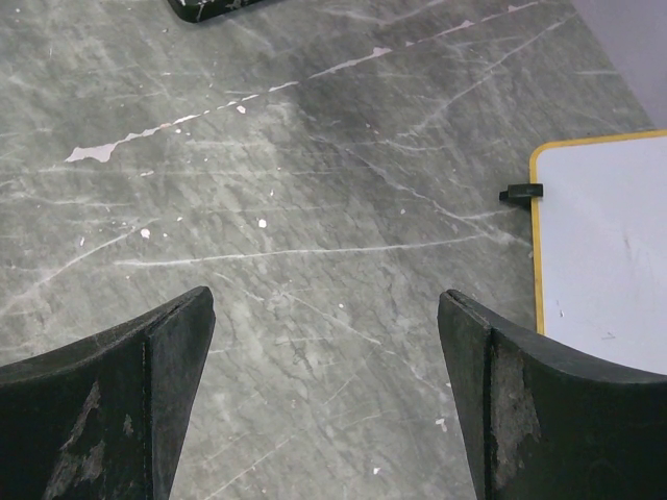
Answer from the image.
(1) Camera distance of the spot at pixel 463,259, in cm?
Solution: It's about 38.8 centimeters away.
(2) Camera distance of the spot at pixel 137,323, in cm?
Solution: It's about 10.4 centimeters away.
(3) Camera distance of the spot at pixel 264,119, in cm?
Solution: It's about 38.0 centimeters away.
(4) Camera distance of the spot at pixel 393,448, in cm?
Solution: It's about 33.1 centimeters away.
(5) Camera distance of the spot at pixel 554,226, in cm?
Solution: It's about 37.7 centimeters away.
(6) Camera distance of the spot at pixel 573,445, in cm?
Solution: It's about 6.8 centimeters away.
